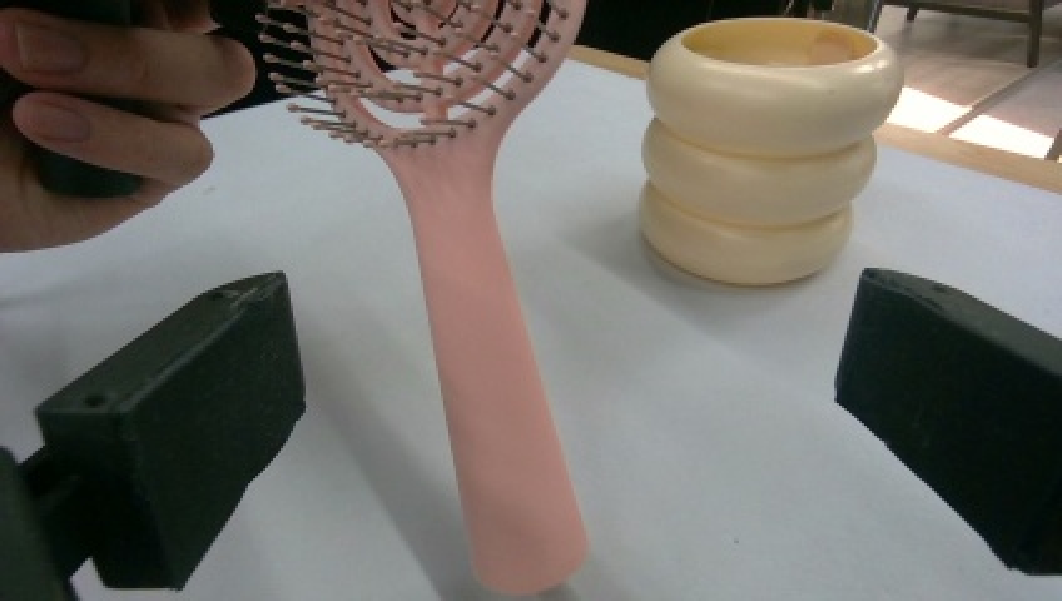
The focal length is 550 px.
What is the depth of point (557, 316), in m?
0.25
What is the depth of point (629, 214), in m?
0.32
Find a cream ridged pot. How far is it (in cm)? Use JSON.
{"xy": [772, 88], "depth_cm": 19.8}
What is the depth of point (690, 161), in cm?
23.3
